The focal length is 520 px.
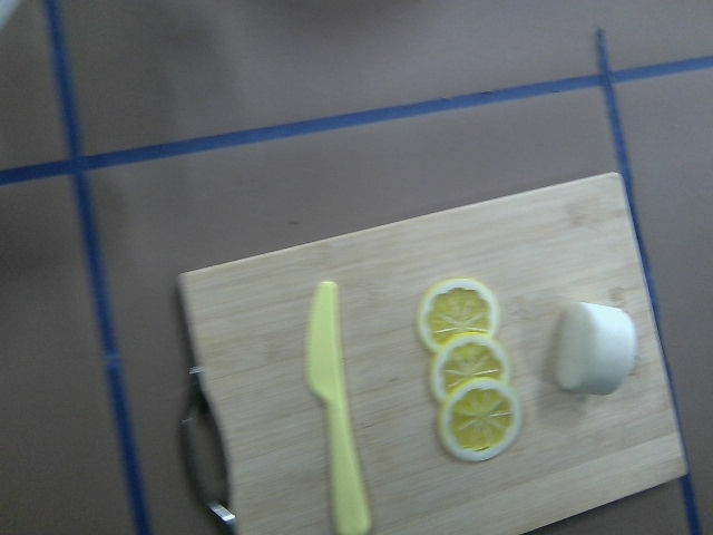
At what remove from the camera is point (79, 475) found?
1.106 ft

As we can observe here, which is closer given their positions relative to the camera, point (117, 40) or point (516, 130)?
point (117, 40)

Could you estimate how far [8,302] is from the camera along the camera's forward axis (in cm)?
33.7

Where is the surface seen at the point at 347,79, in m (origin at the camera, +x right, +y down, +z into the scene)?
(-0.007, -0.141, 0.384)

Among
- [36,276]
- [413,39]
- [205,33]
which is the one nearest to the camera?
[36,276]

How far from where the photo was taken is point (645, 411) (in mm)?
395

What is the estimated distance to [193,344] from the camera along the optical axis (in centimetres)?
34.9

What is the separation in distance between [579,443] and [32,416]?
381mm

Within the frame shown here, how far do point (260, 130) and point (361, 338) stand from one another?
164 mm

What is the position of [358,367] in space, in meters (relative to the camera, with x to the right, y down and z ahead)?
(0.001, 0.067, 0.360)

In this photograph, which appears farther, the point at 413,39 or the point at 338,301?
the point at 413,39

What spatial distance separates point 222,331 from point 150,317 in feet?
0.164

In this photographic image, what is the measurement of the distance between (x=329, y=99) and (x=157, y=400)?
0.243m

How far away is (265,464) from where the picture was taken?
0.347m

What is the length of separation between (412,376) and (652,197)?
0.245 metres

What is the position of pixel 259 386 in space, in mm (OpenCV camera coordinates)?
(-66, 78, 349)

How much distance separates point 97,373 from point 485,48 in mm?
368

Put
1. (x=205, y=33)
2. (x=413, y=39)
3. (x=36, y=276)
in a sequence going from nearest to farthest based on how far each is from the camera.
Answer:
(x=36, y=276) → (x=205, y=33) → (x=413, y=39)

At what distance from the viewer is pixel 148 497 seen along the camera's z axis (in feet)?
1.125

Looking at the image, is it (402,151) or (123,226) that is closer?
(123,226)

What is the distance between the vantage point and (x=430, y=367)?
367mm

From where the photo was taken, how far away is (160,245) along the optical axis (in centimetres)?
35.5

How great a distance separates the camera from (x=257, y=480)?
0.345 metres
